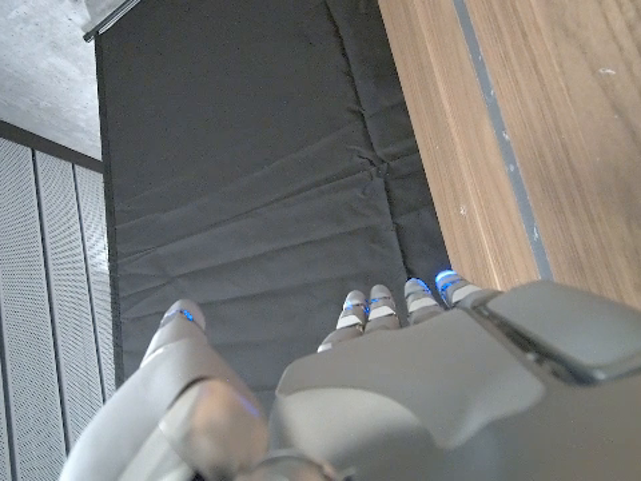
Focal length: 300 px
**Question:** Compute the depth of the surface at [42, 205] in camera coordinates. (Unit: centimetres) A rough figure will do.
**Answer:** 132cm

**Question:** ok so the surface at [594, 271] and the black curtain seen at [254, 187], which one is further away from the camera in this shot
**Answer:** The black curtain seen at [254, 187]

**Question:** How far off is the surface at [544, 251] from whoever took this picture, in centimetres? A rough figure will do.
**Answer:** 24cm

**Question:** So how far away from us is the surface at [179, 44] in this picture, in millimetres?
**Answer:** 858mm

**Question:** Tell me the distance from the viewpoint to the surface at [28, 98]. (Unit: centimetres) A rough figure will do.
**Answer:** 118cm

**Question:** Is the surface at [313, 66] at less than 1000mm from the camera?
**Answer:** Yep

